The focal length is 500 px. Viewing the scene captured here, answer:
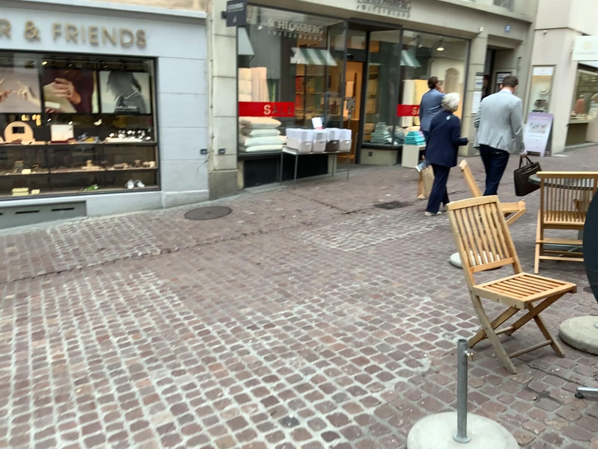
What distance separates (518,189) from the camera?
443cm

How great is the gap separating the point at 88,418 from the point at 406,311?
7.23 feet

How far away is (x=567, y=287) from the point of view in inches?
111

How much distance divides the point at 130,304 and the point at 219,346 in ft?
4.10

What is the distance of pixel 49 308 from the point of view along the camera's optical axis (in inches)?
165

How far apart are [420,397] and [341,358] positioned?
60cm

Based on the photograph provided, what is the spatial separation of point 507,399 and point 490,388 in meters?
0.12

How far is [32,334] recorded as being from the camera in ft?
12.1

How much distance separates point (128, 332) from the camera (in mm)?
3631

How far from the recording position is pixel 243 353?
3.19 m

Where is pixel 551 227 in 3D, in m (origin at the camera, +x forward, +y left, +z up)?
(4.30, -2.22, -0.02)

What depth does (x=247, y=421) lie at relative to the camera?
246 centimetres

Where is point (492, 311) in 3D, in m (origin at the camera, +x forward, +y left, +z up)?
(3.54, -1.41, -0.61)

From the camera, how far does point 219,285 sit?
451cm

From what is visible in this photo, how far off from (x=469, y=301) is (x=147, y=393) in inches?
94.1

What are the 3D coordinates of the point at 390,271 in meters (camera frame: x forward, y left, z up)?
(4.57, -0.88, -0.43)

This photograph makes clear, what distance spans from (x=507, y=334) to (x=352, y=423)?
127 cm

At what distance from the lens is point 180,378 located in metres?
2.91
